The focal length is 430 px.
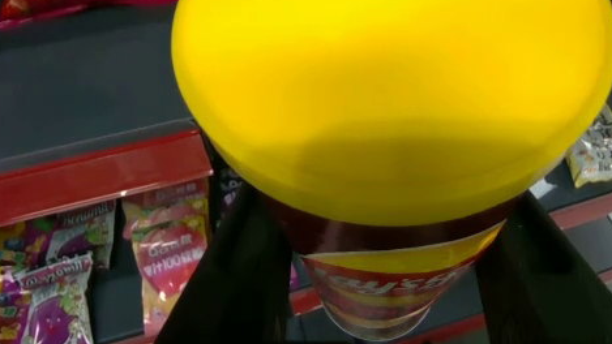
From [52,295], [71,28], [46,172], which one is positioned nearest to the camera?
[46,172]

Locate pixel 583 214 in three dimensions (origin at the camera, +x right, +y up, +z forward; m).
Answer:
(0.505, -0.078, 0.725)

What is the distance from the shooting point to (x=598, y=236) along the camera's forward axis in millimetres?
1050

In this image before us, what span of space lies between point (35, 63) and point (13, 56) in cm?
2.8

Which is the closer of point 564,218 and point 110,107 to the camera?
point 110,107

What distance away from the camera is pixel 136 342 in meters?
0.65

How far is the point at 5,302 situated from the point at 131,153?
55.5 cm

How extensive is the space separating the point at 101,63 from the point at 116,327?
0.45 meters

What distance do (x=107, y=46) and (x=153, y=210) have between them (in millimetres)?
396

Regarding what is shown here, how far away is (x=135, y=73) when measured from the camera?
36.6 centimetres

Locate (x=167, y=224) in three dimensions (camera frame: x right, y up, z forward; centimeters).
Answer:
(-21.9, -8.5, 70.8)

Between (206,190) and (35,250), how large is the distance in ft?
0.95

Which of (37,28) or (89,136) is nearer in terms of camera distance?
(89,136)

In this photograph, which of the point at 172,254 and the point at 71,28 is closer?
the point at 71,28

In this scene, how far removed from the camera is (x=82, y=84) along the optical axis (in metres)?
0.36

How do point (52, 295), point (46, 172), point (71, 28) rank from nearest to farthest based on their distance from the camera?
point (46, 172) → point (71, 28) → point (52, 295)

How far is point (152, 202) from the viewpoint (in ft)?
2.48

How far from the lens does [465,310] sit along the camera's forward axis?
3.280ft

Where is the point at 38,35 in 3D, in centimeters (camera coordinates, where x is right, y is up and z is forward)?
(-24.7, 12.7, 41.4)

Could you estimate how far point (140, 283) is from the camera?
2.278ft

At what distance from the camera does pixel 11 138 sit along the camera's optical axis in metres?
0.33

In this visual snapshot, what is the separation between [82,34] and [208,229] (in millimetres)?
379

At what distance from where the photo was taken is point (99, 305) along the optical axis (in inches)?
26.94
